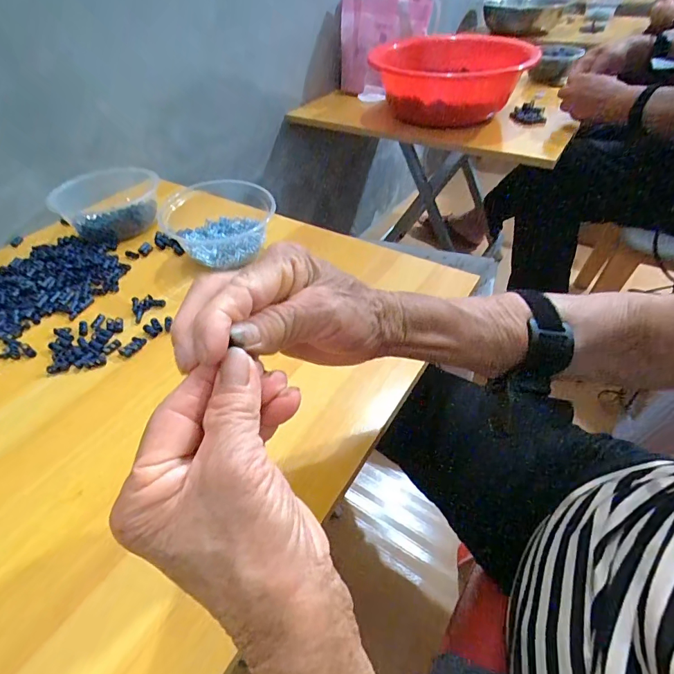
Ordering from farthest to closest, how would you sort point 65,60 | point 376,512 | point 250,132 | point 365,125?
1. point 250,132
2. point 365,125
3. point 376,512
4. point 65,60

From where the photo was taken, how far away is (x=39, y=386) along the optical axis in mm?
385

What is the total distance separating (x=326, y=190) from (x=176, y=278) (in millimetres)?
1038

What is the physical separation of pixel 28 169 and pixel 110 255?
195 millimetres

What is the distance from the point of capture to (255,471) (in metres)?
0.156

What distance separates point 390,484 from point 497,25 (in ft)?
5.733

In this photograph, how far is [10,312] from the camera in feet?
1.478

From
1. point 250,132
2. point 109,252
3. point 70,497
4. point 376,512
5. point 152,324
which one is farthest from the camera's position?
point 250,132

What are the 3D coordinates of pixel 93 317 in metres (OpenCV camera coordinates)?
(-0.271, -0.022, 0.449)

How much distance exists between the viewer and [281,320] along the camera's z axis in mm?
206

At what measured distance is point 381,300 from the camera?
0.249m

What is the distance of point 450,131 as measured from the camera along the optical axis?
0.815 metres

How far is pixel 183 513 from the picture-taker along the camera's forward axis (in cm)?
15.4

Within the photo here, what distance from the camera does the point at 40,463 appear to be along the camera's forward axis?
326 millimetres

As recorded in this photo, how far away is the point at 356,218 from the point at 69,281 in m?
1.244

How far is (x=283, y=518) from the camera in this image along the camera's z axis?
15.6cm

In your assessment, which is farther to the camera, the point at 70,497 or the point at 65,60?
the point at 65,60

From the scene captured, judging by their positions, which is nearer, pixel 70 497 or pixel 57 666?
pixel 57 666

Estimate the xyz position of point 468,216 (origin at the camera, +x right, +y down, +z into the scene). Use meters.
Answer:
(0.438, -0.404, 1.345)

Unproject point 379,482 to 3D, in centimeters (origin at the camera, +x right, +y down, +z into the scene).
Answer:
(8.6, 29.3, 80.9)

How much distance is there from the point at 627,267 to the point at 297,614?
92.7 cm

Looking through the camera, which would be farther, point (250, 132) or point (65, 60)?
point (250, 132)

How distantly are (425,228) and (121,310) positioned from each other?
1149 mm
